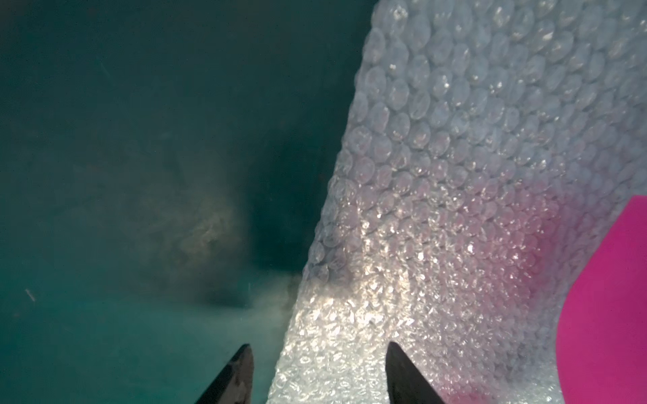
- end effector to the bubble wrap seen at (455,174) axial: 3.3 cm
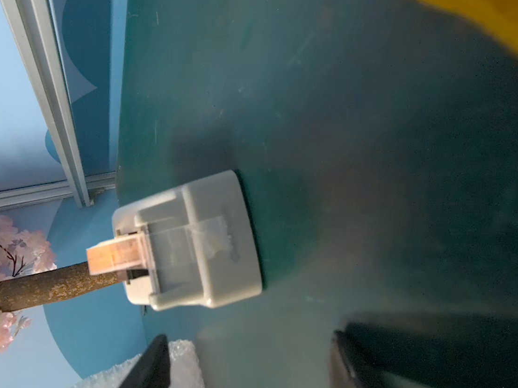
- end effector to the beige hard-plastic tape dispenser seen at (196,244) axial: 3.4 cm
